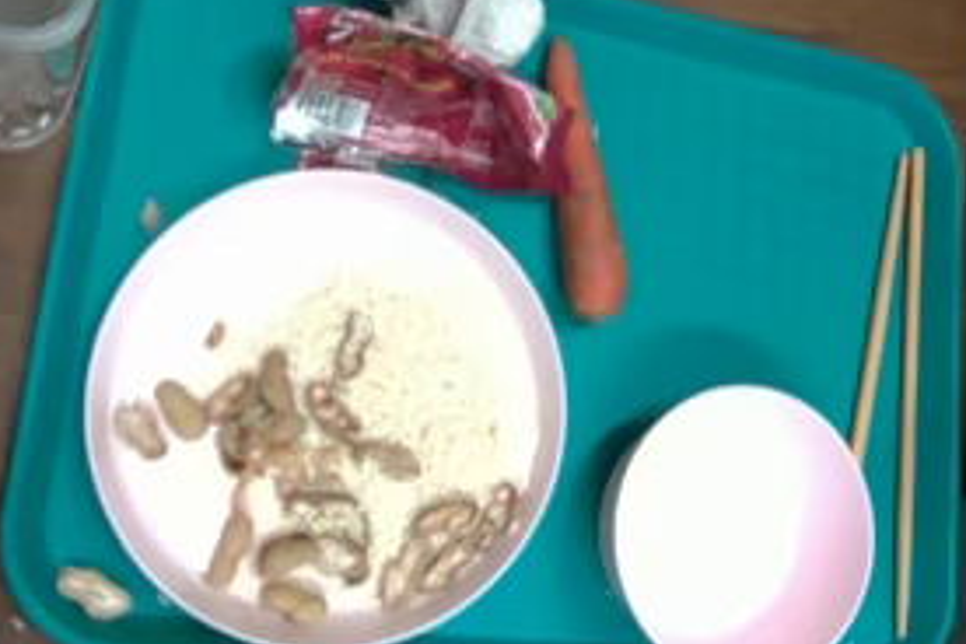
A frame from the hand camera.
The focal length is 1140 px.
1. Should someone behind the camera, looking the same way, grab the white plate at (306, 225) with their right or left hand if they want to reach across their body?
Right
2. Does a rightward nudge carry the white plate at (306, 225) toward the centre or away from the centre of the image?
Toward the centre
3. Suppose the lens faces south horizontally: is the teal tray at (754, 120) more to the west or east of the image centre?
West
